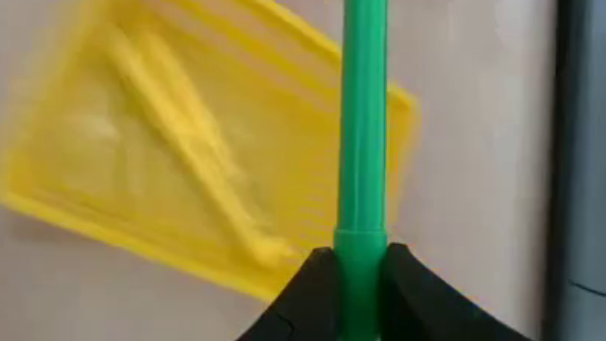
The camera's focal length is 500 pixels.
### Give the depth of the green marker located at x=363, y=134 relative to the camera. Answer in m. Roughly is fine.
0.10 meters

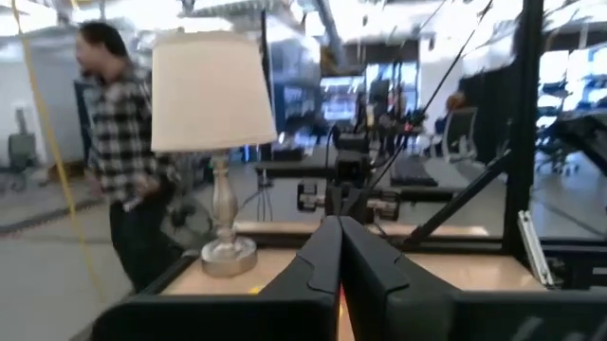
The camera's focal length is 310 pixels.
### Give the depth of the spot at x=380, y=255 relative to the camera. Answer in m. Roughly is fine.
0.07 meters

